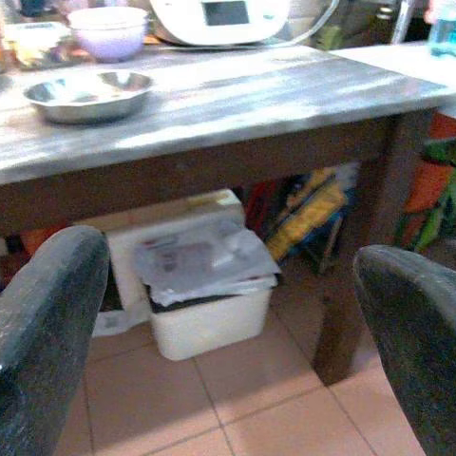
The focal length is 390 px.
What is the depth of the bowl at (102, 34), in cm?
68.5
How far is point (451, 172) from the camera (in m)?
1.046
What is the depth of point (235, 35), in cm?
75.5
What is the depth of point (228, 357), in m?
1.002
